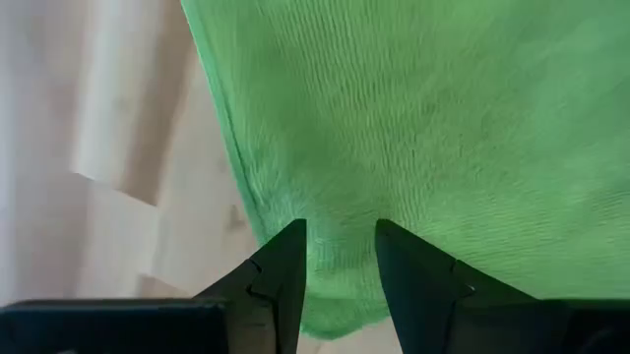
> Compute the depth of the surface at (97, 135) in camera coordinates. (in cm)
Approx. 14.1 centimetres.
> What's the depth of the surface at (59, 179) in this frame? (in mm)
Approx. 150 millimetres.
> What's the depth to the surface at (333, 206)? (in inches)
Approx. 5.2 inches.
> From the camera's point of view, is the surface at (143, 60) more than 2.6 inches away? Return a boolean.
True
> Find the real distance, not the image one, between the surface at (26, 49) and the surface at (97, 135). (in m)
Approx. 0.044 metres.
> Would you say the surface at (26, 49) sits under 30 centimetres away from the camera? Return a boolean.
True
